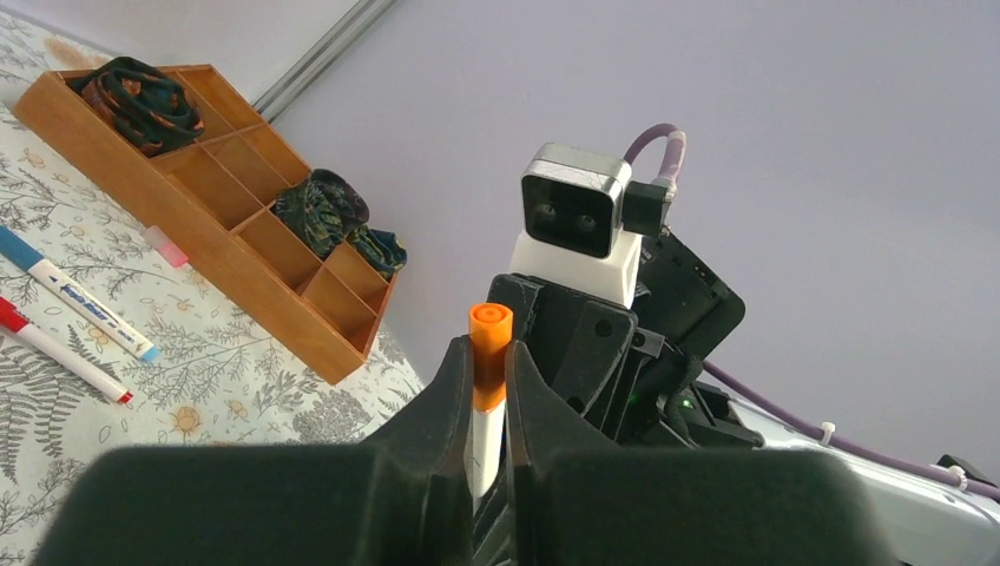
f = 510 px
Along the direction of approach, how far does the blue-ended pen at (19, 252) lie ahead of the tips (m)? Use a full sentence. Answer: Only counting the approach direction, the blue-ended pen at (19, 252) is forward of the fingertip plane by 0.146 m.
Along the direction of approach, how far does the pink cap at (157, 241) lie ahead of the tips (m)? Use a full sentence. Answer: Only counting the approach direction, the pink cap at (157, 241) is forward of the fingertip plane by 0.227 m.
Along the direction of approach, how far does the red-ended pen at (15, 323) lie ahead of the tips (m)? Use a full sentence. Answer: Only counting the approach direction, the red-ended pen at (15, 323) is forward of the fingertip plane by 0.093 m.
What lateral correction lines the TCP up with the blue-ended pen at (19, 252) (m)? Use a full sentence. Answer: Laterally, the blue-ended pen at (19, 252) lies away from the gripper tips by 0.313 m to the left.
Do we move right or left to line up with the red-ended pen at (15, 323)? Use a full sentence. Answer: The lateral correction needed for the red-ended pen at (15, 323) is to the left.
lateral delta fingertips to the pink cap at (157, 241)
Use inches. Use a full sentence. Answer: Compared with the fingertips, the pink cap at (157, 241) sits off to the side by 11.6 in to the left.
